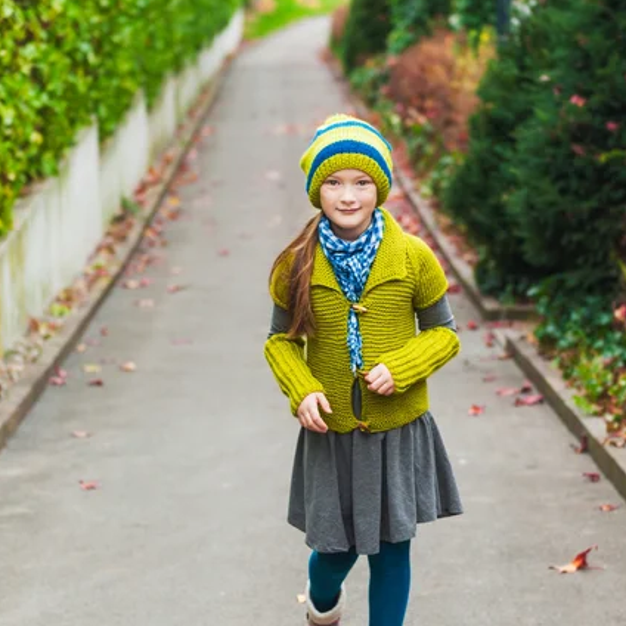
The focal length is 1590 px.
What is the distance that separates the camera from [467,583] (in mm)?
6547

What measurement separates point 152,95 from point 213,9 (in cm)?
1264

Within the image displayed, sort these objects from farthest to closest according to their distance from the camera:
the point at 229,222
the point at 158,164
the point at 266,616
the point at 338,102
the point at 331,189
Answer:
the point at 338,102 → the point at 158,164 → the point at 229,222 → the point at 266,616 → the point at 331,189

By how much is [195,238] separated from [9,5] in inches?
280

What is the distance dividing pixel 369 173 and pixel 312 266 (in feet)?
1.13

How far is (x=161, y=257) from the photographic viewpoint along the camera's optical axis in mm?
15626

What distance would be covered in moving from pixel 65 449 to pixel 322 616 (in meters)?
3.77

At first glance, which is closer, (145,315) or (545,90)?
(545,90)

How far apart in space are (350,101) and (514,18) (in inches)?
688

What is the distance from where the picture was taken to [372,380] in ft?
15.9

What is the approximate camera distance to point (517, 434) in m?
9.07

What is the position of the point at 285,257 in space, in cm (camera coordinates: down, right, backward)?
(-18, -9, -511)

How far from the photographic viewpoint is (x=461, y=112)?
57.8 ft

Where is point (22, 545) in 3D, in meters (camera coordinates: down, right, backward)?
(1.04, -1.29, -7.10)

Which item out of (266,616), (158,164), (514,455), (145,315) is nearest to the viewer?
(266,616)

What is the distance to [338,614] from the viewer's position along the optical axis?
533 cm

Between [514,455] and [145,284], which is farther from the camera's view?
[145,284]

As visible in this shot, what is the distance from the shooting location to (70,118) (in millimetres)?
13535

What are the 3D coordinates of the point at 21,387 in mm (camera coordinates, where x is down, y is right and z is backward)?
(455, -1780, -9732)

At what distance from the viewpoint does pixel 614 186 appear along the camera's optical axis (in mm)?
10198

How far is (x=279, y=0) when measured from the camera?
74857 mm

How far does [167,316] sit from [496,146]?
2.95 m

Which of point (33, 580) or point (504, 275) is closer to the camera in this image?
point (33, 580)
